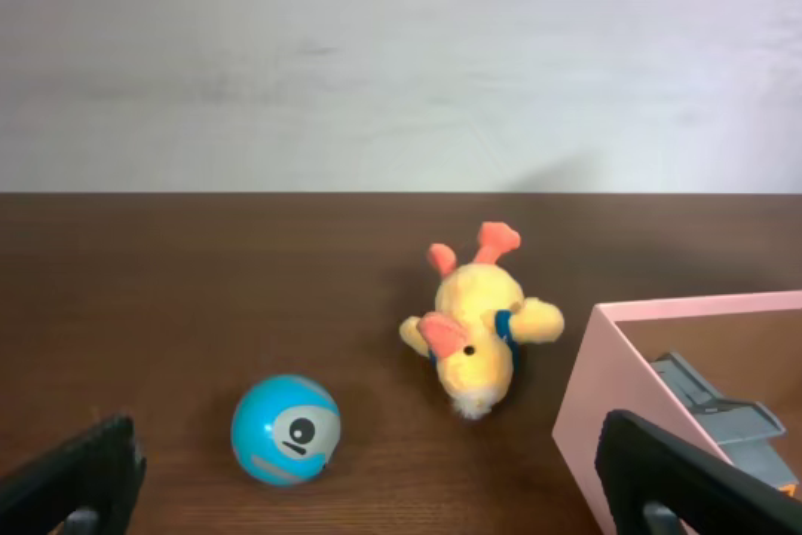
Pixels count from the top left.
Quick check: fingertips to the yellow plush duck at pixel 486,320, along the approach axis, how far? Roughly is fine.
Approx. 21 cm
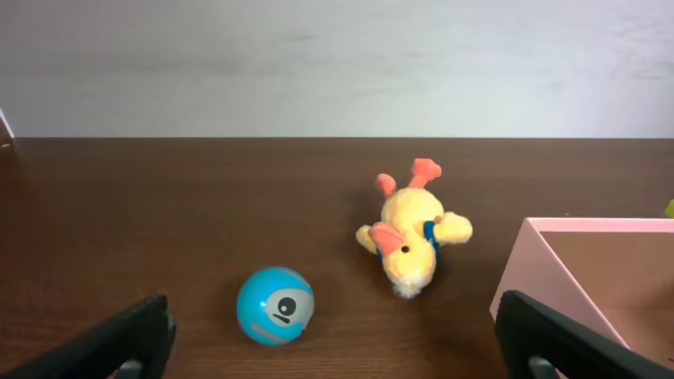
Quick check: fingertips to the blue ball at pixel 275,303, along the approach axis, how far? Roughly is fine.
Approx. 11 cm
